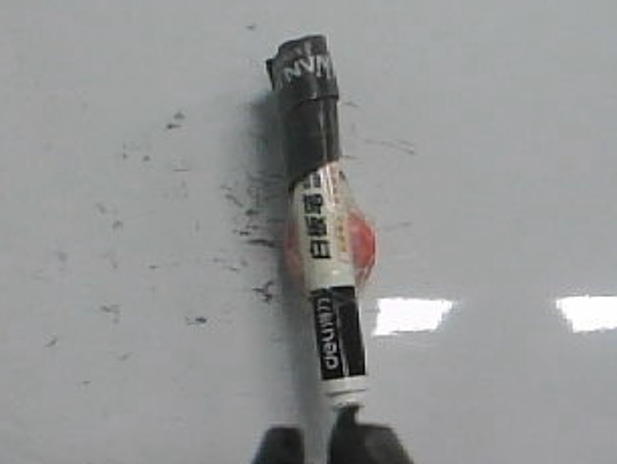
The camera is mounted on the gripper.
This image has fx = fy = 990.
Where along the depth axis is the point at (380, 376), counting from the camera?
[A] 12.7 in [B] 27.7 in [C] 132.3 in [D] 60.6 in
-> A
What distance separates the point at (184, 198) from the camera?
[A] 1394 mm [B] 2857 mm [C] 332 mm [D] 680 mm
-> C
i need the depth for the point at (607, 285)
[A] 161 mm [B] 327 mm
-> B
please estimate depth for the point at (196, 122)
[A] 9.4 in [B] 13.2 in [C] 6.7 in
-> B
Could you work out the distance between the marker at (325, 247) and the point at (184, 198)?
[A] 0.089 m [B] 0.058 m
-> B
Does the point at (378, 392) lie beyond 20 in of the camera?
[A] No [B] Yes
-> A
